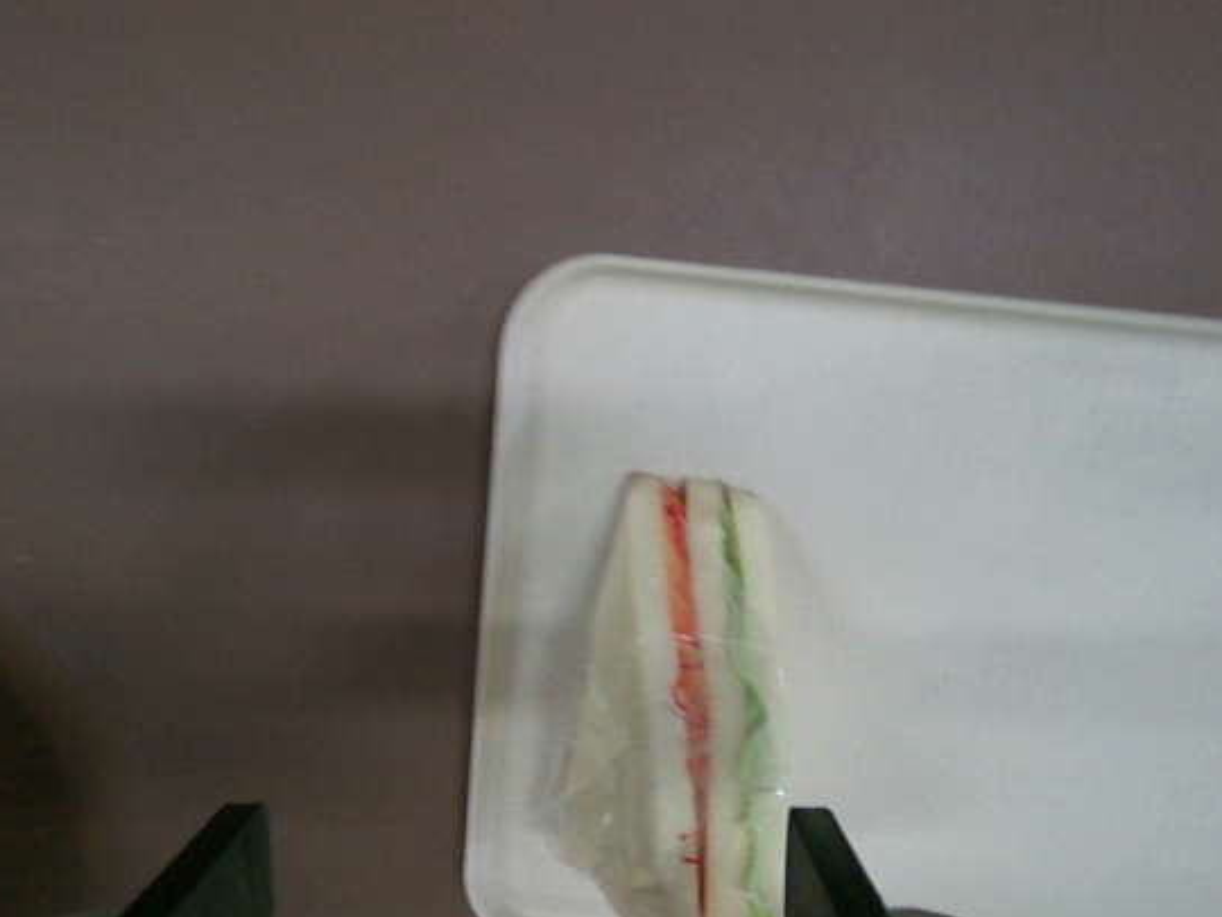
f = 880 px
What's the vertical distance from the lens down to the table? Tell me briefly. The camera is at 0.310 m.
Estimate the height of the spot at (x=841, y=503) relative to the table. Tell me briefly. Its height is 0.000 m.
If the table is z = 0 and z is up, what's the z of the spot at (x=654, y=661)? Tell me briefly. Its height is 0.043 m.
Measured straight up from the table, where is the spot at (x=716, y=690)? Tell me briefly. It's 0.050 m up.
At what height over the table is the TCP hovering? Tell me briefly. The drop is 0.164 m.
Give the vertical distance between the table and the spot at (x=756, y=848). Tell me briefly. Its height is 0.080 m.
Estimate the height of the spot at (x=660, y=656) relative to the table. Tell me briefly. It's 0.042 m up.
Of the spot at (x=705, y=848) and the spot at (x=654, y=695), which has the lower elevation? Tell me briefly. It's the spot at (x=654, y=695).
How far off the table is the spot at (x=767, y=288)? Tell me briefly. It's 0.000 m up.
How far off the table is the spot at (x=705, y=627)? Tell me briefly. Its height is 0.034 m.
